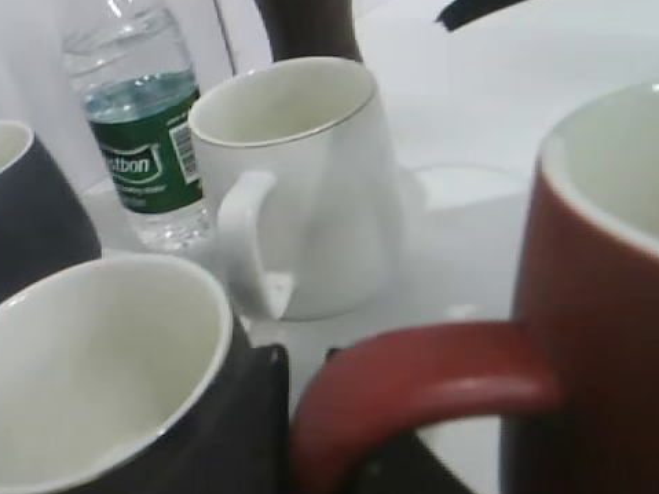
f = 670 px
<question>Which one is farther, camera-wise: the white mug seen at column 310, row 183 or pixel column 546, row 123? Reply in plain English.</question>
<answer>Between the white mug seen at column 310, row 183 and pixel column 546, row 123, the more distant from the lens is pixel column 546, row 123.</answer>
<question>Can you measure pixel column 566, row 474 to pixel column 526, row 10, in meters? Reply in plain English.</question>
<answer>Measured point to point, pixel column 566, row 474 and pixel column 526, row 10 are 0.515 meters apart.</answer>
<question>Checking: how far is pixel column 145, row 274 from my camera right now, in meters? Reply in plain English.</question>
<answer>The estimated depth of pixel column 145, row 274 from the camera is 0.196 meters.</answer>
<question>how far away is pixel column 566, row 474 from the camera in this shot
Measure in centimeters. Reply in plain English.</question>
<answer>In camera coordinates, pixel column 566, row 474 has a depth of 7.7 centimeters.</answer>
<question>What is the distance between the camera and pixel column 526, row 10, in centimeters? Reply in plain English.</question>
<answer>The camera is separated from pixel column 526, row 10 by 53.1 centimeters.</answer>
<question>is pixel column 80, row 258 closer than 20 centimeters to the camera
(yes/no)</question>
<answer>No.</answer>
